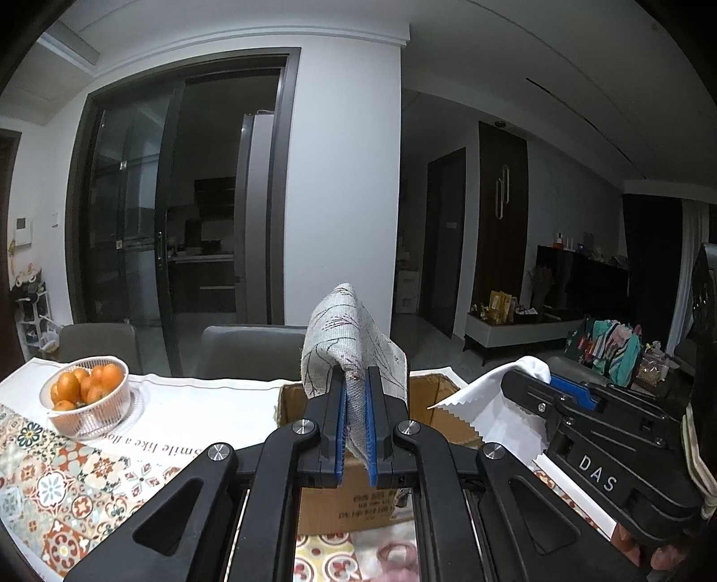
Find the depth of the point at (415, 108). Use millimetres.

2142 mm, roughly.

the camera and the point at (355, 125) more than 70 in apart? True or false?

False.

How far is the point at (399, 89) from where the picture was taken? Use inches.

Approximately 47.0 in.

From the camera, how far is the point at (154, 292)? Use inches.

Roughly 52.4 in from the viewpoint.

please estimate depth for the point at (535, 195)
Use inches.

Its depth is about 91.5 in.

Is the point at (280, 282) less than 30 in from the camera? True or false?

False.

